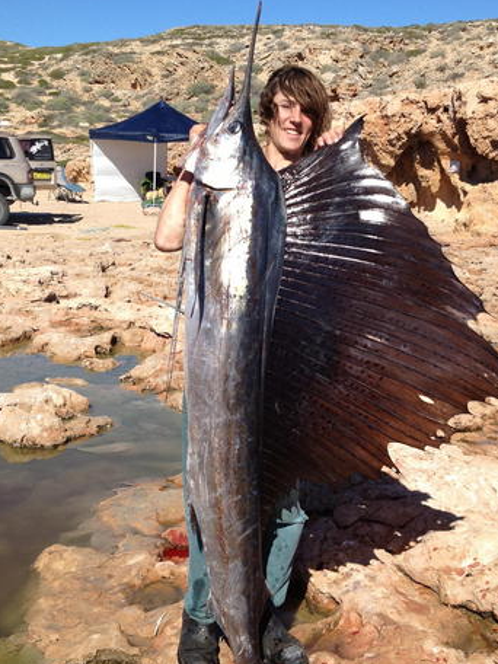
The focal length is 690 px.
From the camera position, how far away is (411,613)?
227cm

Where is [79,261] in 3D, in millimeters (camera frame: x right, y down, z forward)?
(-2259, -943, 9304)

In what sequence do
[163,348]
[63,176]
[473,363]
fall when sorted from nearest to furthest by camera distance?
[473,363], [163,348], [63,176]

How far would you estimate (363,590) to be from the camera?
235cm

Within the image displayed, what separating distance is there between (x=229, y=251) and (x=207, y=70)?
4039 centimetres

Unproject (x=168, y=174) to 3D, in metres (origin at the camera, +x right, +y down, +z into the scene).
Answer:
(-2.38, -4.66, 20.48)

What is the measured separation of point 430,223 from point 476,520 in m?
9.52

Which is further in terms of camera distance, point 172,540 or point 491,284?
point 491,284

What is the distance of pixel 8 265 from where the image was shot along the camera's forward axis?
885 cm

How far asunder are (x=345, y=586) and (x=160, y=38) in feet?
169

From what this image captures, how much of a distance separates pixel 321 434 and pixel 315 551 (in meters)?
1.17

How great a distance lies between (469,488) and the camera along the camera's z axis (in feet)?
9.41

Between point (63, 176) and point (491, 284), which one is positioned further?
point (63, 176)

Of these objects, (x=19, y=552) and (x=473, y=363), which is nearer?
(x=473, y=363)

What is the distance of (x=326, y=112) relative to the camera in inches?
87.4

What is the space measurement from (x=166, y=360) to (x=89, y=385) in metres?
0.61

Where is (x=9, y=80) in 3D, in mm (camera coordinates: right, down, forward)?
(-13662, -14350, 39988)

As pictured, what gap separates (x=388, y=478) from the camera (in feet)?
10.1

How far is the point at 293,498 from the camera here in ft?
6.56

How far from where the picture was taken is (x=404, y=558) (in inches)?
99.0

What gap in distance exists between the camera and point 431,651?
2.06 metres

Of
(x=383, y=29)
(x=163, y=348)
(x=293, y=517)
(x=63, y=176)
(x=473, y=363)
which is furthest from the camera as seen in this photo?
(x=383, y=29)

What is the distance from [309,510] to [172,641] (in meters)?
0.98
